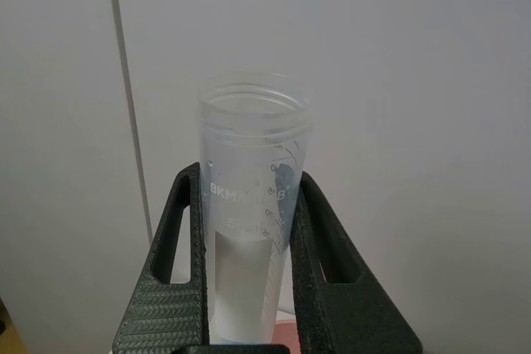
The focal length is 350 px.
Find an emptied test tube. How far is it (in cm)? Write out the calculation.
Position in the image: (247, 201)
Edge pixels: (202, 208), (294, 208)
Size in pixels = 294 - 202 = 92 px
Physical size: about 2.8 cm
Distance from the camera = focal length * physical size / size in pixels = 350 * 2.8 / 92 = 10.7 cm
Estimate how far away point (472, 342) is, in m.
0.266
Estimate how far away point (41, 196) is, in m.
0.411
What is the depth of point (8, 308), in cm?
67.1
